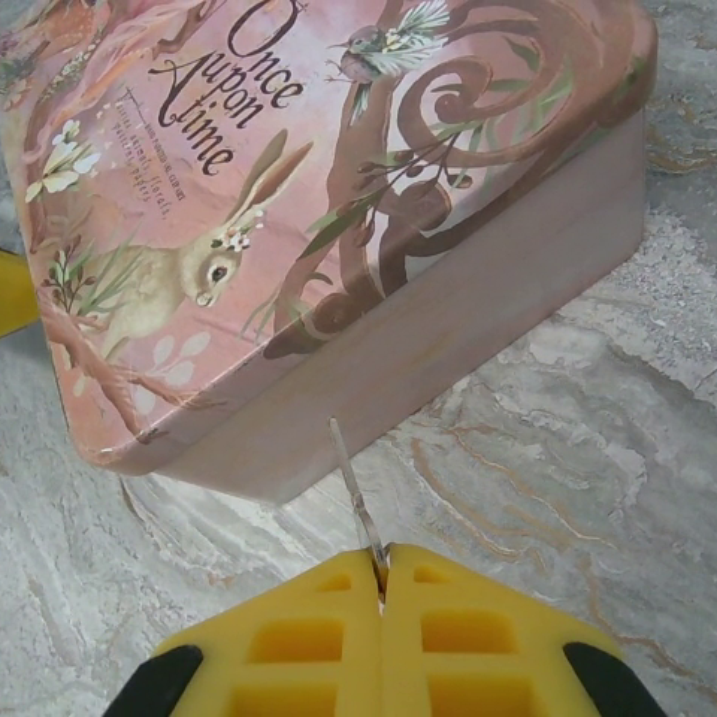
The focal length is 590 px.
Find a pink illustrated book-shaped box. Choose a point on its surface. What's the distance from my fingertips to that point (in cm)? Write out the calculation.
Where the fingertips would meet: pixel (380, 580), depth ≈ 9.3 cm
Pink illustrated book-shaped box: pixel (298, 209), depth ≈ 15.2 cm
Forward = object depth − fingertip depth = 15.2 − 9.3 = 5.9 cm
Right of the fingertips ≈ -2.1 cm
Down from the fingertips ≈ -7.4 cm
Straight-line distance = √(forward² + right² + down²) = √(5.9² + (-2.1)² + (-7.4)²) = 9.7 cm
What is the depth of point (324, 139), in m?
0.158
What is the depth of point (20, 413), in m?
0.297
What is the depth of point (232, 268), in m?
0.153
